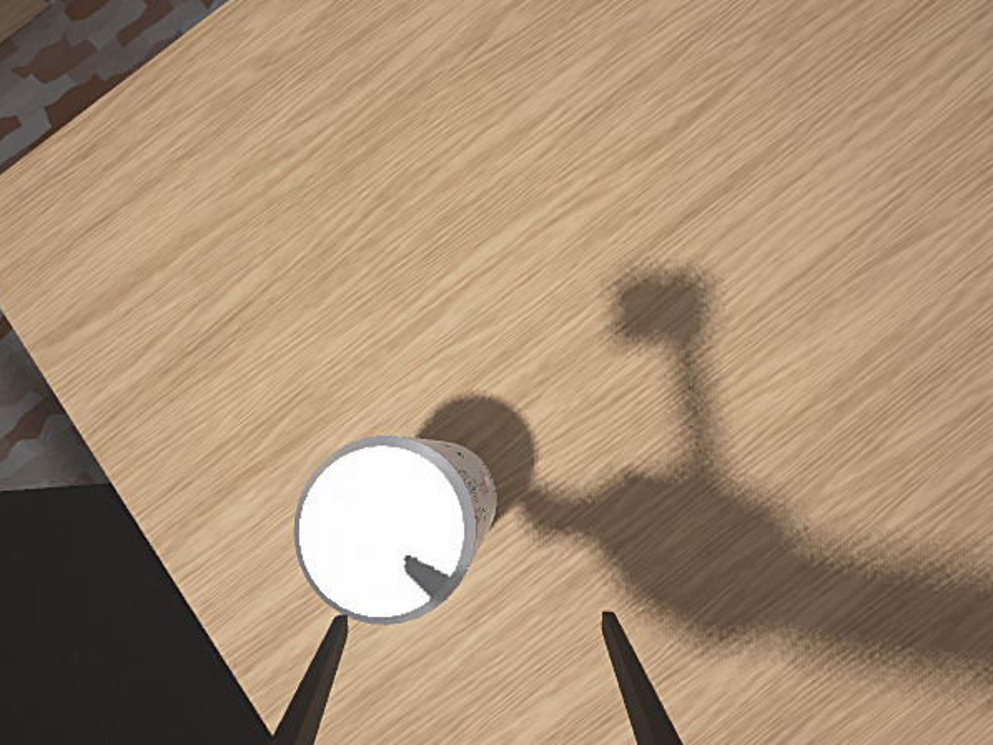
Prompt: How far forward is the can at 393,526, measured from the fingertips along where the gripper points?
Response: approximately 0.043 metres

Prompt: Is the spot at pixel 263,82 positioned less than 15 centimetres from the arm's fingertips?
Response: nope

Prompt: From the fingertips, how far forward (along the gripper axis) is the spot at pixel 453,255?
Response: approximately 0.208 metres

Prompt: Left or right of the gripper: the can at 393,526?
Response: left

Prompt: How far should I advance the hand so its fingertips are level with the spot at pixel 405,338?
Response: approximately 0.193 metres

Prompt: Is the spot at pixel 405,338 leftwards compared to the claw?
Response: yep

